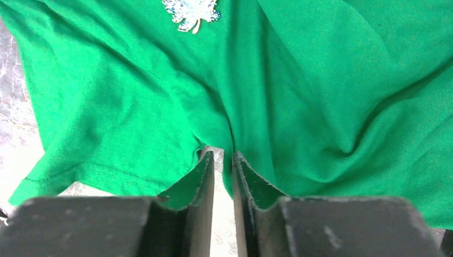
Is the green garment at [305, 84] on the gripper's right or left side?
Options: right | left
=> right
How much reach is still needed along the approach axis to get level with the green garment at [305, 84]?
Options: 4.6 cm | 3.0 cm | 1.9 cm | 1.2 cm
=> 4.6 cm
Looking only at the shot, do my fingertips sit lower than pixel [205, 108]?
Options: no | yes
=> yes
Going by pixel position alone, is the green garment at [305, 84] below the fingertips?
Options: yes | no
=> no
